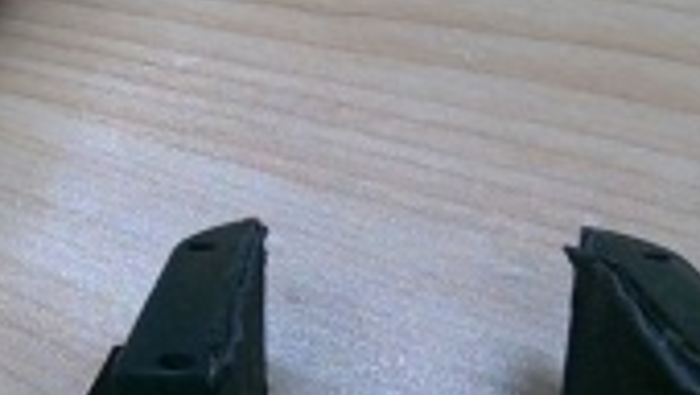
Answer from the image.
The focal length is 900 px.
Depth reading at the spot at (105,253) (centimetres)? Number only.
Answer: 12.1
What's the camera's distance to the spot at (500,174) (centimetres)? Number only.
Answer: 12.9
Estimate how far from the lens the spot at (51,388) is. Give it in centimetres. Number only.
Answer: 10.9
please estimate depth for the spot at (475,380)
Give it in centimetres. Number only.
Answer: 11.1
